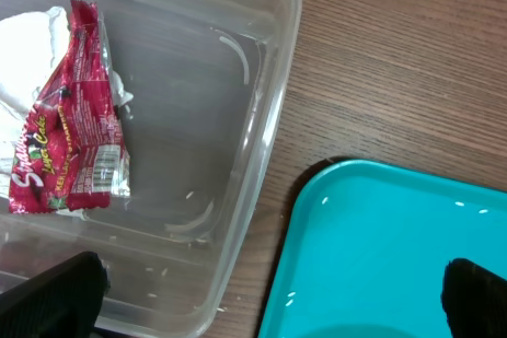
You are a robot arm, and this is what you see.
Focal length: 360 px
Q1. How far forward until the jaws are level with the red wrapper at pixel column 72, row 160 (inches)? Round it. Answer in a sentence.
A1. The remaining forward travel before the fingers are even with the red wrapper at pixel column 72, row 160 is 5 inches.

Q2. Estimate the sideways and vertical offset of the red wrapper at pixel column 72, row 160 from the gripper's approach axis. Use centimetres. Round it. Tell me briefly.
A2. You'd move 13 centimetres left and 3 centimetres down.

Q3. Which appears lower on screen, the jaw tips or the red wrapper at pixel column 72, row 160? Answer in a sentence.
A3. The jaw tips are lower in the photo.

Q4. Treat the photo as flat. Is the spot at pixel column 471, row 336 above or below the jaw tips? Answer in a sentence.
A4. The spot at pixel column 471, row 336 appears below the jaw tips in the photo.

